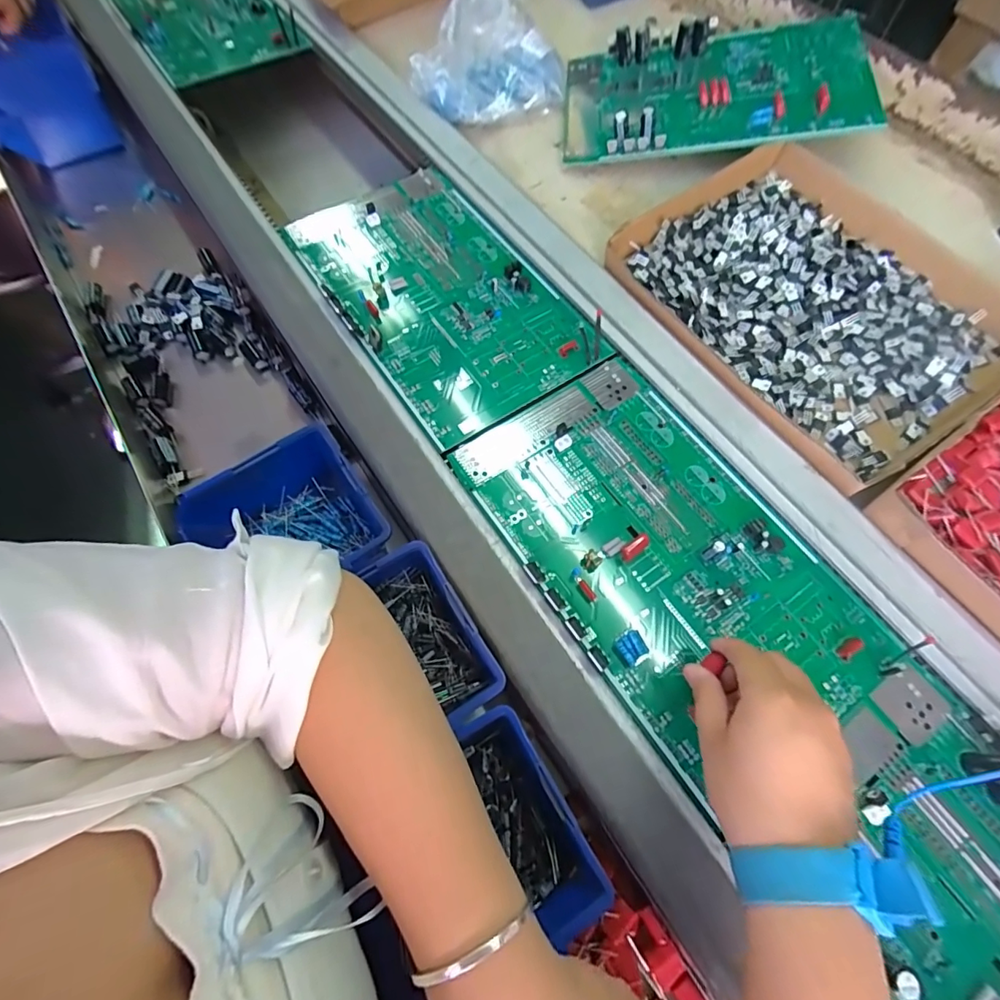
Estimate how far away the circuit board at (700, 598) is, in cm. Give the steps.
Endpoints: (569, 382), (861, 768)
Real size ≈ 36.1 cm
Apparent size = √((861 − 569)² + (768 − 382)²) = 484 px
Focal length ≈ 490 px
Distance = focal length × real size ÷ apparent size = 490 × 36.1 ÷ 484 = 36.5 cm
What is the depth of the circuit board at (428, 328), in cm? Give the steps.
Endpoints: (375, 192), (534, 402)
Real size ≈ 24.9 cm
Apparent size = √((534 − 375)² + (402 − 192)²) = 263 px
Distance = focal length × real size ÷ apparent size = 490 × 24.9 ÷ 263 = 46.4 cm
